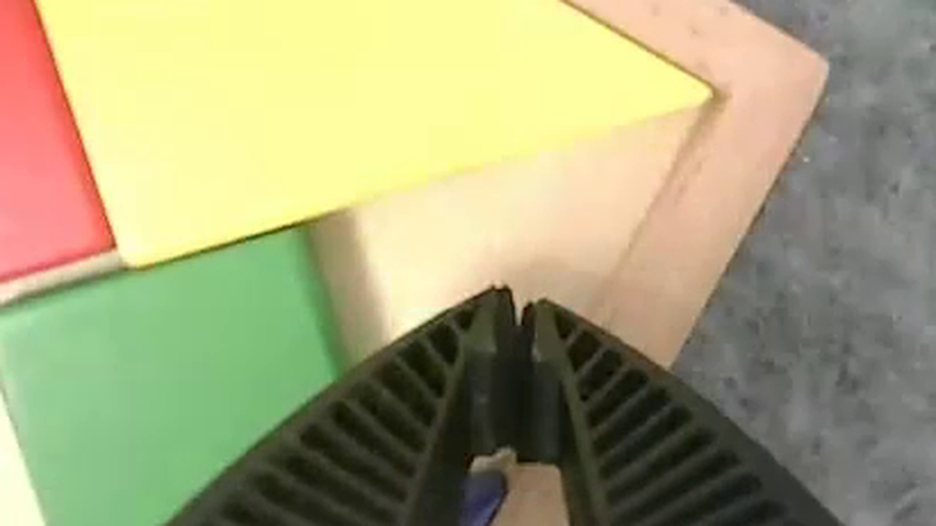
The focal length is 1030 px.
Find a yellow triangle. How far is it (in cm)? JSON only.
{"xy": [283, 48], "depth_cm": 11.9}
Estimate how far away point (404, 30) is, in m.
0.121
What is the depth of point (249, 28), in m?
0.119
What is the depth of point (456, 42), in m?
0.121
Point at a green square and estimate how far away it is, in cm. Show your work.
Pixel: (146, 376)
Opposite edges: (25, 460), (338, 355)
Span in the image = sqrt((338 - 25)^2 + (460 - 355)^2) = 330 px
Actual span: about 3.7 cm
Depth = focal length * actual span / span in the image = 1030 * 3.7 / 330 = 11.5 cm
